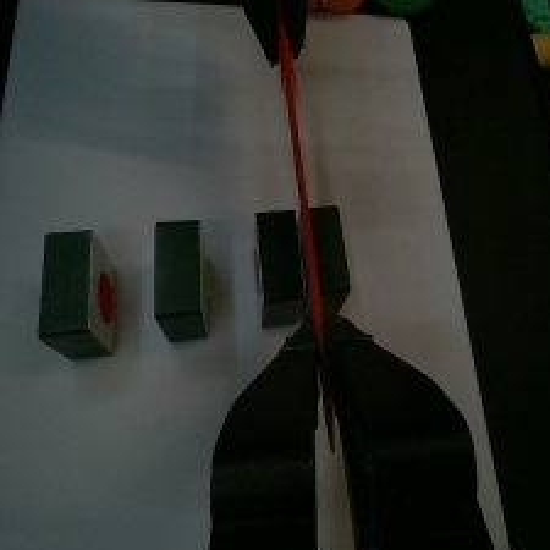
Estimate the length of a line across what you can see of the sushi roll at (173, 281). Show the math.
Actual size: about 1.9 cm
Edges: (155, 283), (201, 279)
Size in the image = sqrt((201 - 155)^2 + (283 - 279)^2) = 46 px
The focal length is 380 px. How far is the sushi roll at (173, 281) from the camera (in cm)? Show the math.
Distance from the camera = focal length * actual size / size in the image = 380 * 1.9 / 46 = 15.7 cm
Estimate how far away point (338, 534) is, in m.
0.176
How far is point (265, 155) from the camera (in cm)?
23.2
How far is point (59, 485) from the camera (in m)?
0.165
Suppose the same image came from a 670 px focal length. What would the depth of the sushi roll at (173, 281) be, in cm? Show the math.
Distance from the camera = focal length * actual size / size in the image = 670 * 1.9 / 46 = 27.7 cm
